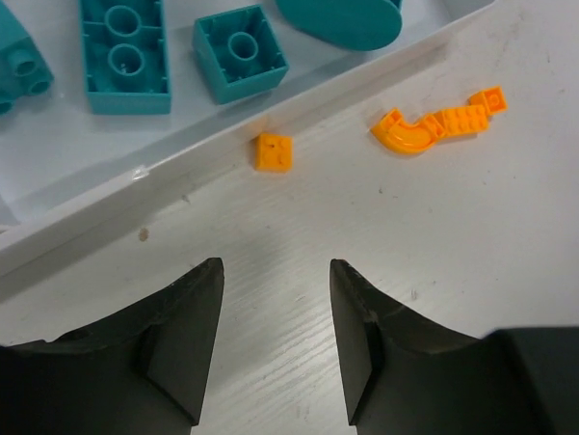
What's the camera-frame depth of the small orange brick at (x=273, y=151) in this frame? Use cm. About 18.3 centimetres from the camera.
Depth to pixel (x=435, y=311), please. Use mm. Roughly 209 millimetres from the viewpoint.
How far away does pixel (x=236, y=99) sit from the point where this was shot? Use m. That's 0.184 metres.
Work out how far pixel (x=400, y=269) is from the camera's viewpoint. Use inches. It's roughly 8.1 inches from the lens.
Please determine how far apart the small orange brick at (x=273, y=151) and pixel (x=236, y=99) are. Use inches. The distance is about 1.2 inches.
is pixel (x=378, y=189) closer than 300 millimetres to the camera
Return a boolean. True
